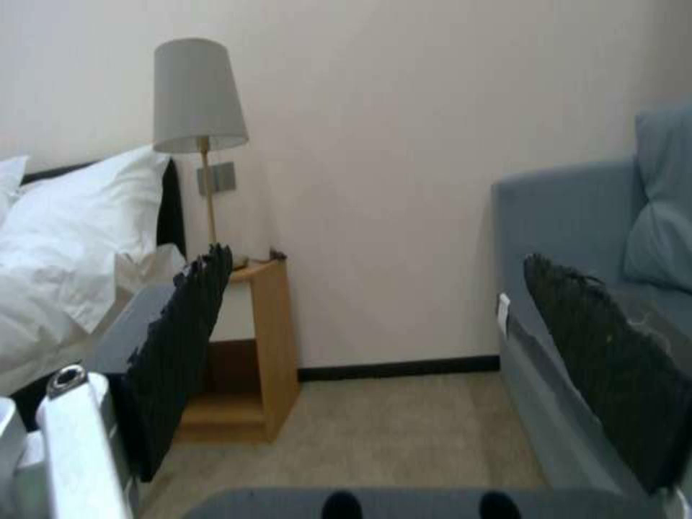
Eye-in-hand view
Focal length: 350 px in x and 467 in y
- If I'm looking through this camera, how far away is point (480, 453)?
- Roughly 102 cm.
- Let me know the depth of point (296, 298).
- Roughly 151 cm.
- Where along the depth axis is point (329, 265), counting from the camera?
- Roughly 147 cm.
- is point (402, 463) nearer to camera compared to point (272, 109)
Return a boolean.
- True
